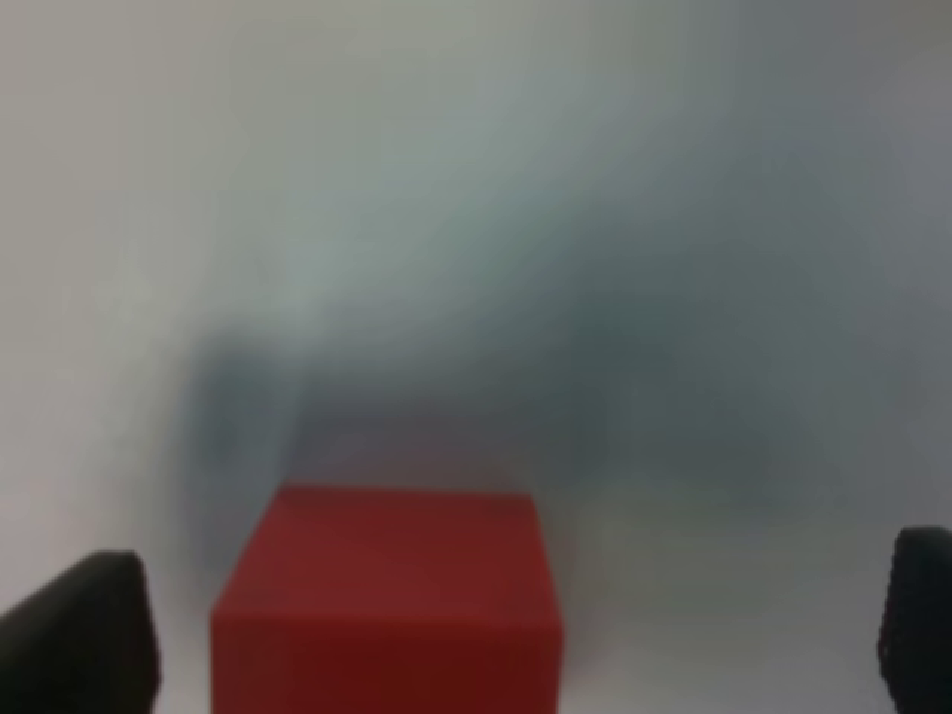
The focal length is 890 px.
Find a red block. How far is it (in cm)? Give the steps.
Location: (372, 601)
Edge pixels: (220, 600), (555, 600)
Size in the image = 555 - 220 = 335 px
Physical size ~ 3.8 cm
Distance = focal length * physical size / size in the image = 890 * 3.8 / 335 = 10.1 cm
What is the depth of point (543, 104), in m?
0.13
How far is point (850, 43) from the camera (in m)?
0.13
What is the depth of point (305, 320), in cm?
13.5
